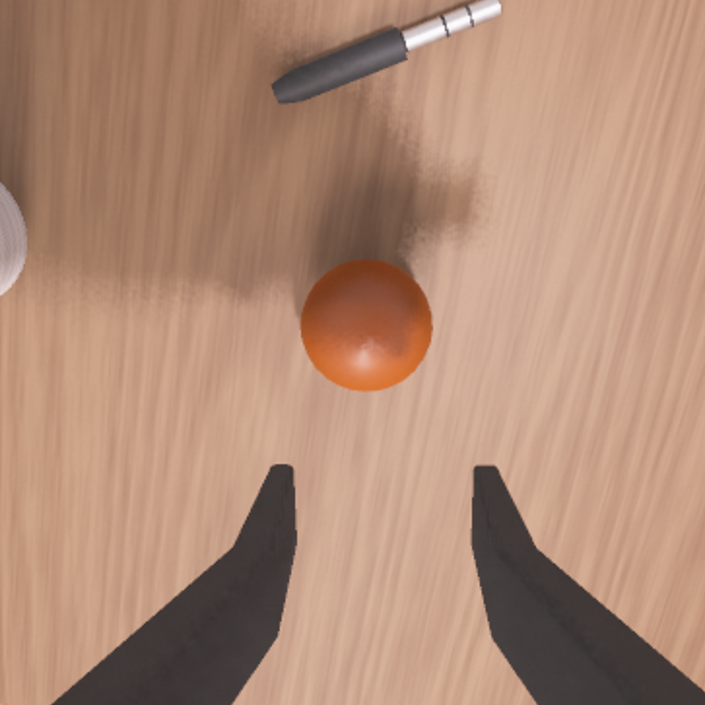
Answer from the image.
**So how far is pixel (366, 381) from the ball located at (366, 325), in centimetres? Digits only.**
1.8

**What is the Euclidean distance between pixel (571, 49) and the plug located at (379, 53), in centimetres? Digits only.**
5.8

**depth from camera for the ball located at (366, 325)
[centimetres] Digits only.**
18.3

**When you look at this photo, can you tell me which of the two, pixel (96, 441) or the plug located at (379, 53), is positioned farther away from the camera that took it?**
pixel (96, 441)

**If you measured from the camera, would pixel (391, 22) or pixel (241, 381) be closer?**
pixel (391, 22)

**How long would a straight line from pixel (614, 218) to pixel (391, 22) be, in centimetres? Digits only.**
9.2

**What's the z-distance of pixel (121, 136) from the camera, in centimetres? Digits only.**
20.6

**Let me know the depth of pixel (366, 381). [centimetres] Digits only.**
19.2

